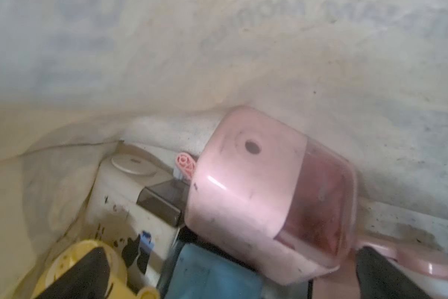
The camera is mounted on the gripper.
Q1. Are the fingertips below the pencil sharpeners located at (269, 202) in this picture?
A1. Yes.

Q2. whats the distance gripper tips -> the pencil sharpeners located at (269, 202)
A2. Estimated at 2.7 centimeters.

